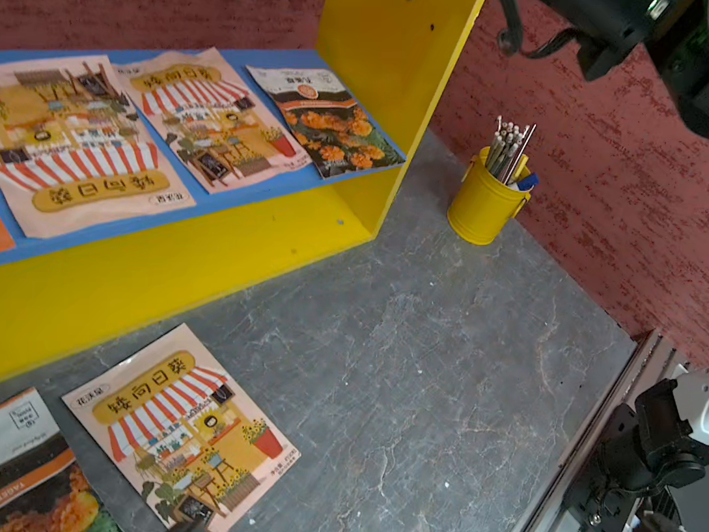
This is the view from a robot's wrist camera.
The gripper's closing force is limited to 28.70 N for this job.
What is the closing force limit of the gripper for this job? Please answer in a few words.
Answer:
28.70 N
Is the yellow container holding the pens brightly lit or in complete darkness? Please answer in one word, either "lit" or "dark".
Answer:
Lit
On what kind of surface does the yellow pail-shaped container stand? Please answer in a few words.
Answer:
A grey, marble-patterned surface
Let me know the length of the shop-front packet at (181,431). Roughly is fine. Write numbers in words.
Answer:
one hundred seventy-two millimetres
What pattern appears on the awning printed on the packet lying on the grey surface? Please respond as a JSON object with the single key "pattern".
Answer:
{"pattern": "red and white stripes"}
